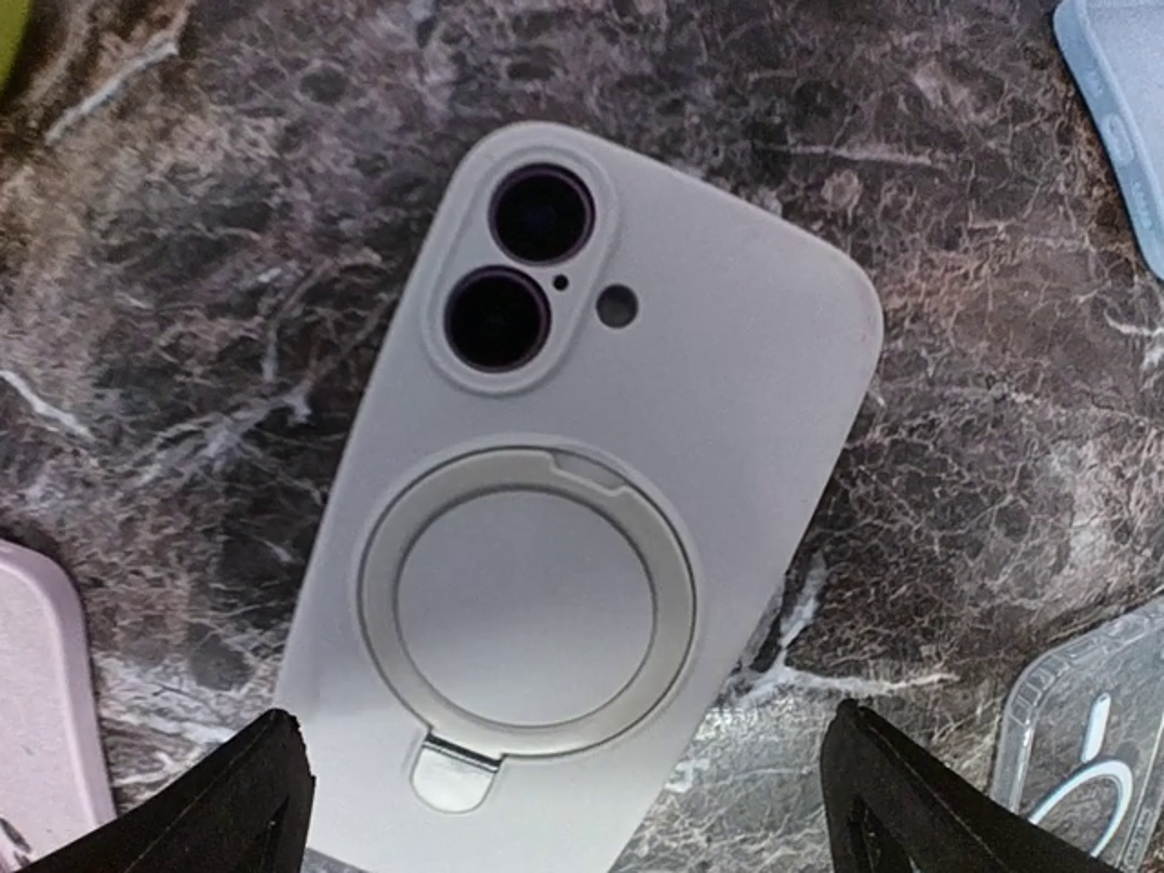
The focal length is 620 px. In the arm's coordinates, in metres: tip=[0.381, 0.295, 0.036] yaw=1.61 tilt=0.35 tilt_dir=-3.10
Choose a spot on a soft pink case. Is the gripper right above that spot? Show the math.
Soft pink case: pixel (46, 619)
Going straight down, the gripper lands at: (567, 729)
Error right in the picture ≈ -0.126 m
Error up in the picture ≈ 0.008 m
Picture right, in the arm's axes = (cos(yaw), sin(yaw)) = (cos(1.61), sin(1.61)) = (-0.039, 0.999)
Picture up, in the arm's axes = (-sin(yaw), cos(yaw)) = (-0.999, -0.039)
Move = error right × picture right + error up × picture up = -0.126 × (-0.039, 0.999) + 0.008 × (-0.999, -0.039) = (-0.003, -0.126) m
Target = tip + move = (0.381, 0.295) + (-0.003, -0.126) = (0.378, 0.169) m
Length of the move = √((-0.003)² + (-0.126)²) = 0.126 m
Lined up (within 0.02 m)? 0.126 ≥ 0.02, so no
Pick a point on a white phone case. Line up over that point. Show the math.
White phone case: pixel (555, 546)
Going straight down, the gripper lands at: (567, 729)
Error right in the picture ≈ -0.001 m
Error up in the picture ≈ 0.034 m
Picture right, in the arm's axes = (cos(yaw), sin(yaw)) = (cos(1.61), sin(1.61)) = (-0.039, 0.999)
Picture up, in the arm's axes = (-sin(yaw), cos(yaw)) = (-0.999, -0.039)
Move = error right × picture right + error up × picture up = -0.001 × (-0.039, 0.999) + 0.034 × (-0.999, -0.039) = (-0.034, -0.002) m
Target = tip + move = (0.381, 0.295) + (-0.034, -0.002) = (0.347, 0.293) m
Length of the move = √((-0.034)² + (-0.002)²) = 0.034 m
Lined up before the move (within 0.02 m)? 0.034 ≥ 0.02, so no
